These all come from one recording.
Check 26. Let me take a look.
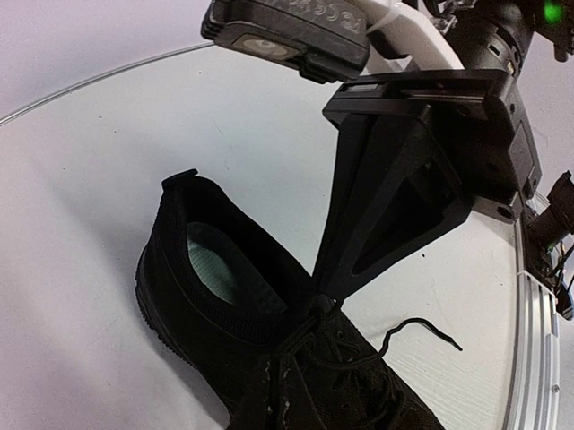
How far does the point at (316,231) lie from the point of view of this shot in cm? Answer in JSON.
{"estimate_cm": 31.5}

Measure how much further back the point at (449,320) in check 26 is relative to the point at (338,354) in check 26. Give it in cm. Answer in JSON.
{"estimate_cm": 14.5}

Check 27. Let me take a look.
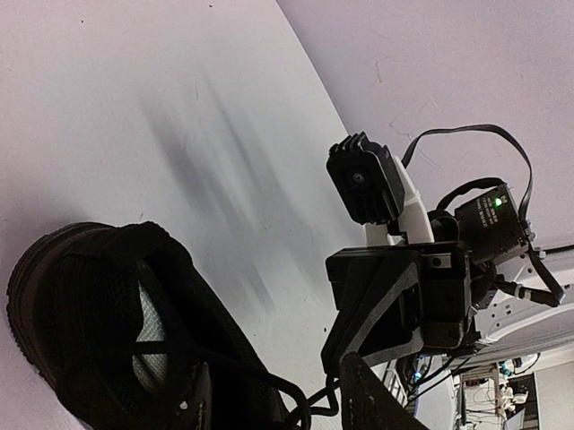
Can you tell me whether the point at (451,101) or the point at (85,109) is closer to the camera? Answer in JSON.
{"estimate": "point at (85,109)"}

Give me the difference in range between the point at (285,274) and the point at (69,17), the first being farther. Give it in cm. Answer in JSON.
{"estimate_cm": 12.7}

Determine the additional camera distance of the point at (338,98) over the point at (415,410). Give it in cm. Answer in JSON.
{"estimate_cm": 14.9}

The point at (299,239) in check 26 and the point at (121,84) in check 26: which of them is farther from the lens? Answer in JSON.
{"estimate": "point at (121,84) in check 26"}

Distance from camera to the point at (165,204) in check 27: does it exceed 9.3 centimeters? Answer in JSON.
{"estimate": true}

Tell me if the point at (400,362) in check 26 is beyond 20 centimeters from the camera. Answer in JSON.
{"estimate": true}

